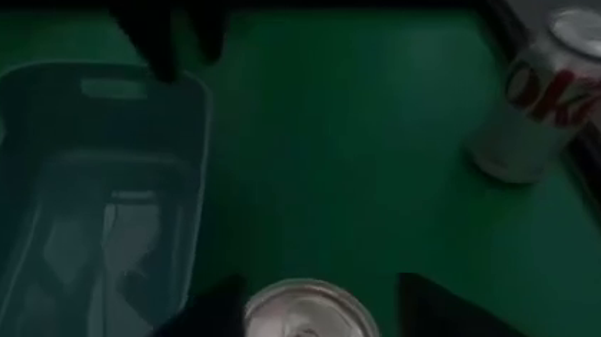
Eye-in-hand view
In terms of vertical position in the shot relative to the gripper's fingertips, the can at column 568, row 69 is further up.
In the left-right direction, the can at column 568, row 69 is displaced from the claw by 19.0 cm to the right.
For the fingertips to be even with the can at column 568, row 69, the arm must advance 21.9 cm.
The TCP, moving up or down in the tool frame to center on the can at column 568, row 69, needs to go 3.8 cm up.
